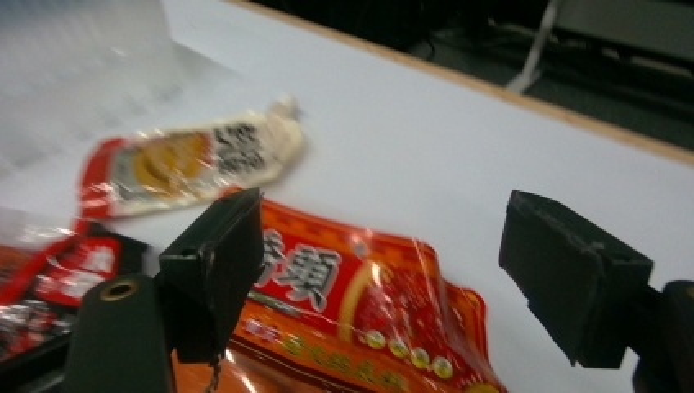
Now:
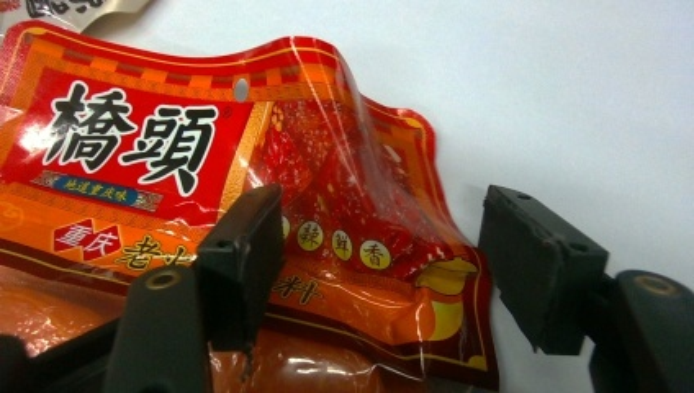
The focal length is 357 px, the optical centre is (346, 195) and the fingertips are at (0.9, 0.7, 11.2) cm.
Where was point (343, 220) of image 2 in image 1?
[425, 343]
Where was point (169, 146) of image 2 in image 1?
[307, 275]
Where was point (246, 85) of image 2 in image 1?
[366, 248]
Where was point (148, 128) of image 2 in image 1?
[293, 260]
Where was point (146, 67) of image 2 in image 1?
[293, 219]
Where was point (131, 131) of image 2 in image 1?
[282, 261]
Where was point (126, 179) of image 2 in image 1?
[281, 295]
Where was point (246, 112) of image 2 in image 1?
[359, 261]
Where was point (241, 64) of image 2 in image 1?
[366, 236]
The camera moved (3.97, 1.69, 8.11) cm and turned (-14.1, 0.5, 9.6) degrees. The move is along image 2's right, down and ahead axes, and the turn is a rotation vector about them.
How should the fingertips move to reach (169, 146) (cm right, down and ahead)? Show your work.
Same point in image 1: (307, 275)
Lens distortion: small
With the camera's turn undone = (307, 275) rotated by (14.1, -0.5, -9.6) degrees = (311, 192)
Shift in x = 311 - 169 = 142 px
Pixels from centre = 311 - 346 = -35 px
Depth = (focal length · move right - pixels from centre · move ahead) / shift = (357 · 3.97 - (-35) · 8.11) / 142 = (1417.29 - (-283.85)) / 142 = 1701.14 / 142 = 12.0 cm
Right of the camera = (x - centre x) · depth / focal length = (169 - 346) · 12.0 / 357 = -5.9 cm
Down from the camera = (y - centre y) · depth / focal length = (146 - 195) · 12.0 / 357 = -1.6 cm
From the fingertips = (right, down, depth) - fingertips = (-5.9, -1.6, 12.0) - (0.9, 0.7, 11.2) = (-6.8, -2.3, 0.8) cm
Between the fingers? no
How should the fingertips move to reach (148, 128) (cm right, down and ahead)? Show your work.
Same point in image 1: (293, 260)
Lens distortion: small
With the camera's turn undone = (293, 260) rotated by (14.1, -0.5, -9.6) degrees = (295, 180)
Shift in x = 295 - 148 = 147 px
Pixels from centre = 295 - 346 = -51 px
Depth = (focal length · move right - pixels from centre · move ahead) / shift = (357 · 3.97 - (-51) · 8.11) / 147 = (1417.29 - (-413.61)) / 147 = 1830.9 / 147 = 12.5 cm
Right of the camera = (x - centre x) · depth / focal length = (148 - 346) · 12.5 / 357 = -6.9 cm
Down from the camera = (y - centre y) · depth / focal length = (128 - 195) · 12.5 / 357 = -2.3 cm
From the fingertips = (right, down, depth) - fingertips = (-6.9, -2.3, 12.5) - (0.9, 0.7, 11.2) = (-7.8, -3.0, 1.3) cm
Between the fingers? no
